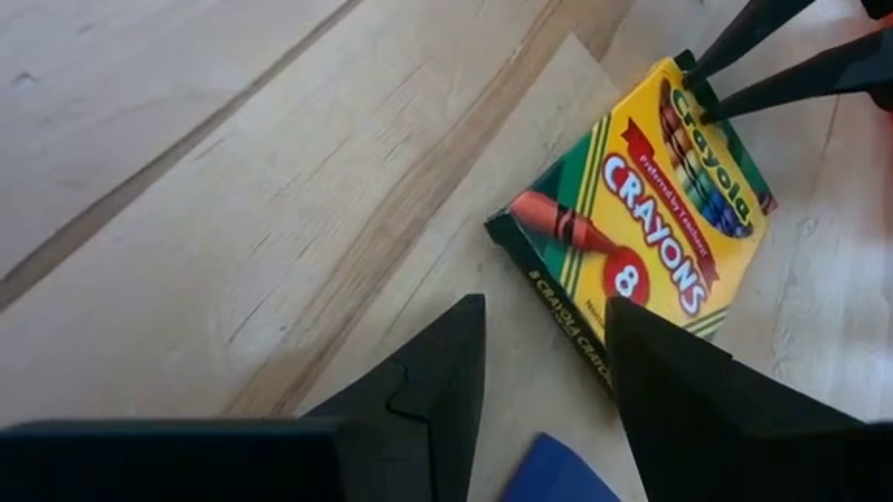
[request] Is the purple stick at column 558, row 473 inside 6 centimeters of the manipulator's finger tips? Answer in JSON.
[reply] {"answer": true}
